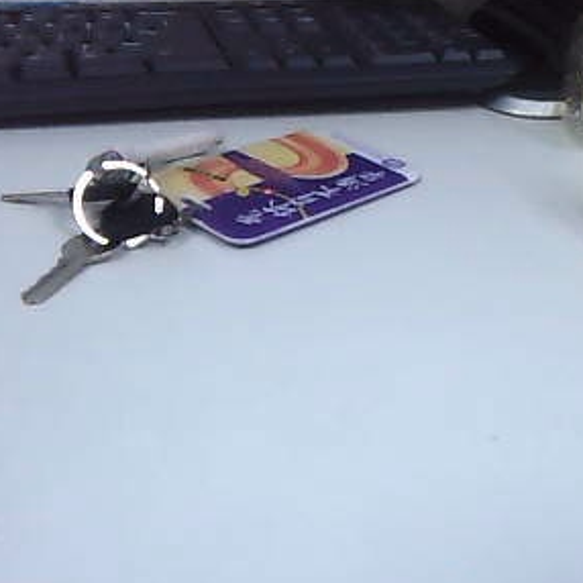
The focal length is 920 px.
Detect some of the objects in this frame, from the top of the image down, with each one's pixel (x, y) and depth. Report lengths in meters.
1. metal key: [107, 186]; 0.351 m
2. purple key card: [259, 192]; 0.387 m
3. metal key: [133, 221]; 0.350 m

